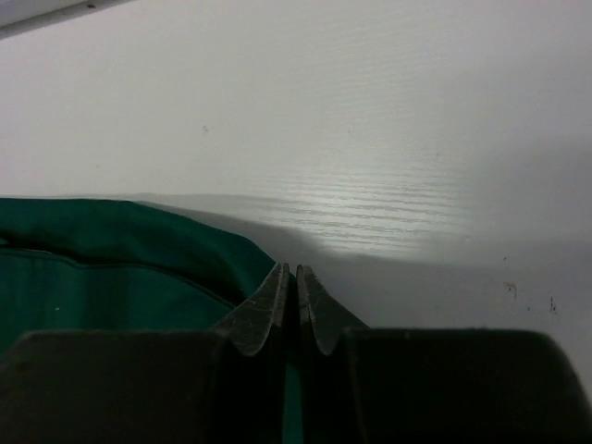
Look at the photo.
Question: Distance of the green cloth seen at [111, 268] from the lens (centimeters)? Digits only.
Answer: 23.8

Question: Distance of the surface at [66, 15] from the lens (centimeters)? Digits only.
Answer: 27.5

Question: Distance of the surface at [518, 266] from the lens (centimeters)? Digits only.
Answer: 14.8

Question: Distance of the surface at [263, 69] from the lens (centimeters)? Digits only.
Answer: 19.9

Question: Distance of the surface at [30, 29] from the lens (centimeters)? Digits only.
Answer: 29.4

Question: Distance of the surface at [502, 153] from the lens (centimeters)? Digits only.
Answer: 15.1

